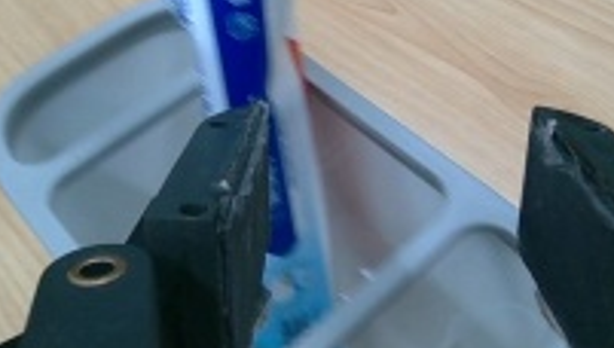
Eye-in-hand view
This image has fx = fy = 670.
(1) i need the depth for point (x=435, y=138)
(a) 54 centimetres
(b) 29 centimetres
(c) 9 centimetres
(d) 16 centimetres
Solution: b
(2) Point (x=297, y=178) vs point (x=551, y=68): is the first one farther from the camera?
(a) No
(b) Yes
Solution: a
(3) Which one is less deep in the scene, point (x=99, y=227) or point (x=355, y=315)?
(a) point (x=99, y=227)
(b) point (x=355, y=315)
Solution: b
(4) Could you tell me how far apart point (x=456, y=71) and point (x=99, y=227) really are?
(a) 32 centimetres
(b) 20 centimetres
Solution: b
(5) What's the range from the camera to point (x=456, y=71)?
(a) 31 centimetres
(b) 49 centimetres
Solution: a
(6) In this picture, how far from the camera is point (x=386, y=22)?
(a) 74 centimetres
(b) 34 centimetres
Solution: b
